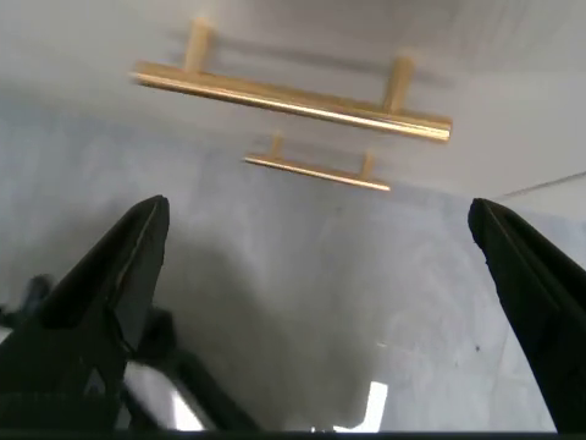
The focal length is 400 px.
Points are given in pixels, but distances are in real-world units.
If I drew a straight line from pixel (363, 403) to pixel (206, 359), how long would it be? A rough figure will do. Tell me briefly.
The distance is about 0.25 m.

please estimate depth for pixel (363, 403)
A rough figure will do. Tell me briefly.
About 0.59 m from the camera.

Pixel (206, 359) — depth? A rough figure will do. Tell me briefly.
Pixel (206, 359) sits about 0.64 m away.

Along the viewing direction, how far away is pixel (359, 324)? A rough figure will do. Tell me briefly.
Roughly 0.59 m.

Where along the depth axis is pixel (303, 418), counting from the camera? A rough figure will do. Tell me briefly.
Around 0.62 m.

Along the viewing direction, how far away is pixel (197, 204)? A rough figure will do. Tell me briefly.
Its depth is about 0.63 m.

